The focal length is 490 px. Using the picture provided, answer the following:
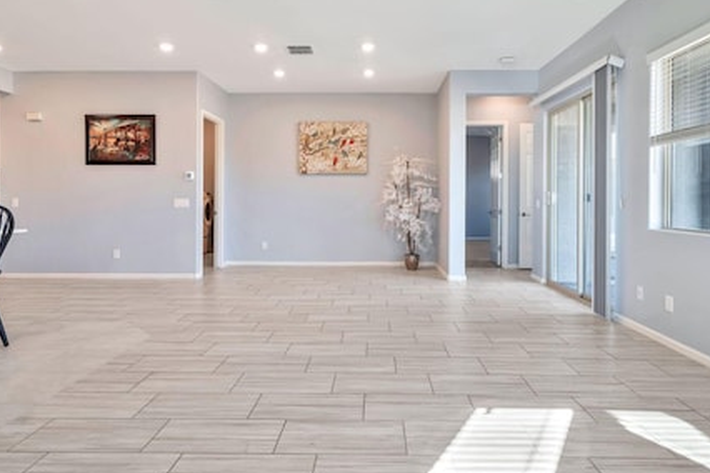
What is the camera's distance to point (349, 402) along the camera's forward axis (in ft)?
9.05

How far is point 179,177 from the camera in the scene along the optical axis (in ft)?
23.0

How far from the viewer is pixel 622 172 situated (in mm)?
4323

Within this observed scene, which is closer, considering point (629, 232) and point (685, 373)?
point (685, 373)

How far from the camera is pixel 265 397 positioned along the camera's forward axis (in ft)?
9.34

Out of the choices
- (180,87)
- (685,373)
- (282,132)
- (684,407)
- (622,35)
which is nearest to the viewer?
(684,407)

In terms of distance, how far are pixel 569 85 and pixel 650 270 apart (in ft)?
7.76

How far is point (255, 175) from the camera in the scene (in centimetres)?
821

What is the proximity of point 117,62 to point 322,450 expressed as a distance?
6047mm

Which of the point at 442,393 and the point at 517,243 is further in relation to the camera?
the point at 517,243

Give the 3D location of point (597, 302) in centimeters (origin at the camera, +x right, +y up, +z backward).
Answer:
(234, -63, -469)

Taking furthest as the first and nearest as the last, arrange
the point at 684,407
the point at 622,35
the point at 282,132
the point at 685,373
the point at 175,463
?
the point at 282,132 > the point at 622,35 > the point at 685,373 > the point at 684,407 > the point at 175,463

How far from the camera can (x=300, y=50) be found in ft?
18.8

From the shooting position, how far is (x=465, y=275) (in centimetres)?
695

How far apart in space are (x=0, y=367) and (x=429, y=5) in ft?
14.1

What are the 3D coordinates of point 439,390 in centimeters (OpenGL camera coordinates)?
(49, -88, -290)

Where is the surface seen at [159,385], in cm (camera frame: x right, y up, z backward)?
(-115, -87, -306)

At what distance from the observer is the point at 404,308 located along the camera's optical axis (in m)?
5.02

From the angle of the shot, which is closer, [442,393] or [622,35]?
[442,393]

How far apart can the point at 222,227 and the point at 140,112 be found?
2174mm

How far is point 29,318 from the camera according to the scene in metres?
4.81

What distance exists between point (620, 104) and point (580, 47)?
114 cm

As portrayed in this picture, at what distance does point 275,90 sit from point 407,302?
4.41 meters
